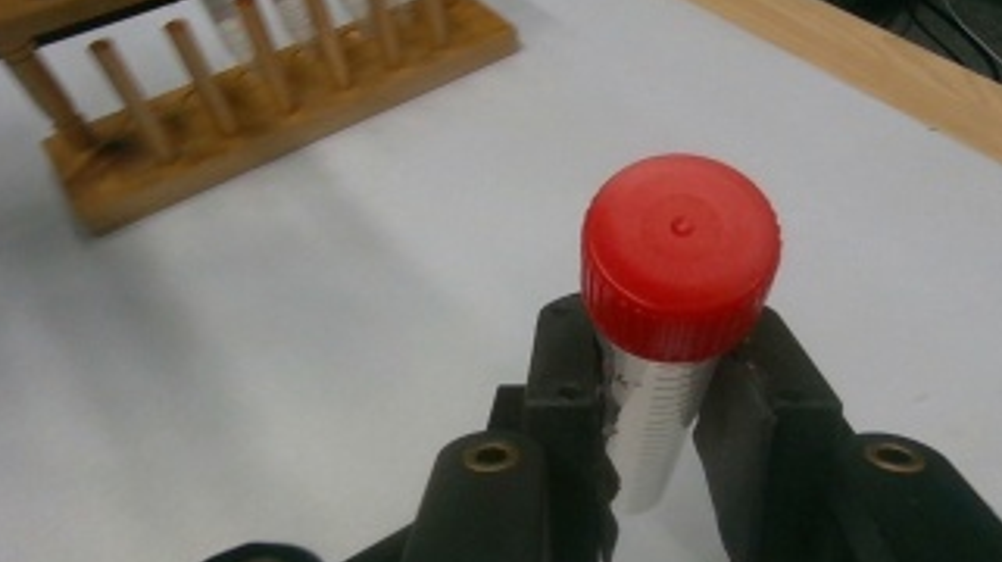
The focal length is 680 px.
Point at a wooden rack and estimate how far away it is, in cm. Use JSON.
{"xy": [138, 157], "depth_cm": 32.2}
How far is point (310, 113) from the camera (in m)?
0.342
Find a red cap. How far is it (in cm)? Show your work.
Pixel: (682, 229)
Edge pixels: (680, 157), (680, 360)
Span in the image = 360 - 157 = 203 px
Real span ≈ 2.2 cm
Depth = focal length × real span / span in the image = 680 × 2.2 / 203 = 7.4 cm
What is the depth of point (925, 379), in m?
0.260
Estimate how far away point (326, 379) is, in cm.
26.4
